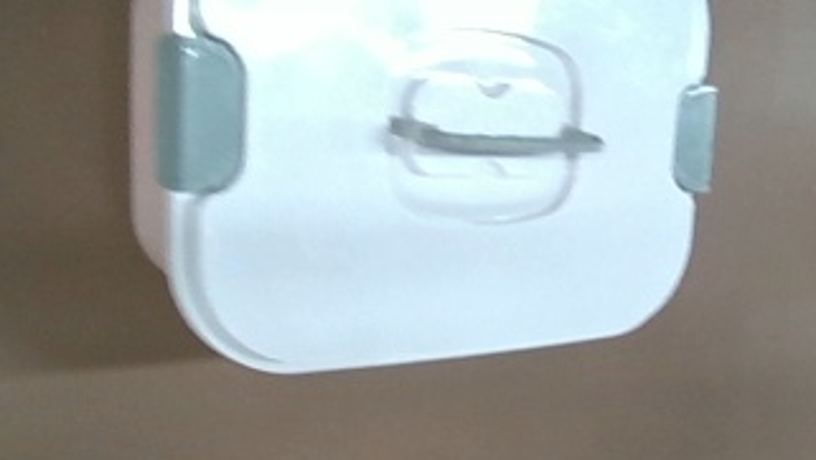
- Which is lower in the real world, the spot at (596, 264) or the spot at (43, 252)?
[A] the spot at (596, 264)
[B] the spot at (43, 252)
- [B]
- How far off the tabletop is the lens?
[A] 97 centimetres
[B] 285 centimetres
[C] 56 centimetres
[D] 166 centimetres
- [C]
